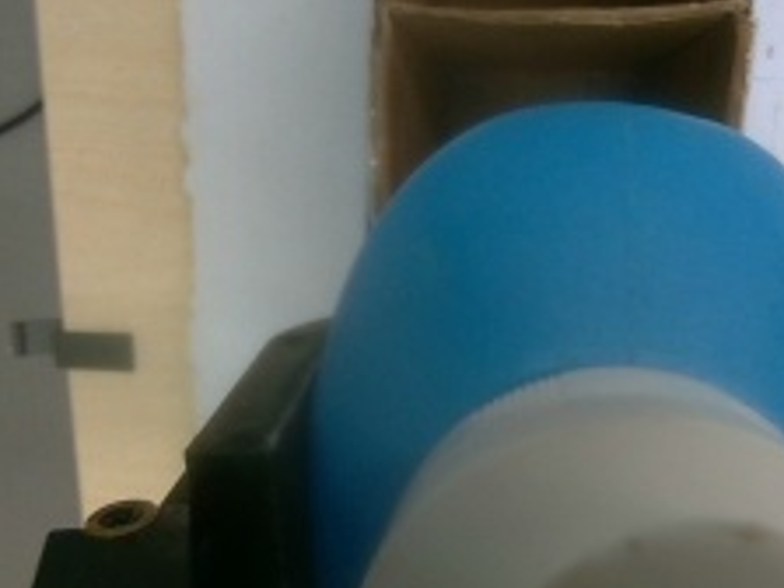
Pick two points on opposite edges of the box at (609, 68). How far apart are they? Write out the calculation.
True size ≈ 9.8 cm
Edge pixels: (376, 68), (743, 68)
Size in the image = 743 - 376 = 367 px
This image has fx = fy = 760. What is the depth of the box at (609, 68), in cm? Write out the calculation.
Depth = focal length * true size / size in the image = 760 * 9.8 / 367 = 20.3 cm
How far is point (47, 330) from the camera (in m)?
0.44
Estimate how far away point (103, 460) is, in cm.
43.9
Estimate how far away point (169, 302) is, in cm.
41.6
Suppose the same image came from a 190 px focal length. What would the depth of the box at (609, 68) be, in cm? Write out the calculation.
Depth = focal length * true size / size in the image = 190 * 9.8 / 367 = 5.1 cm
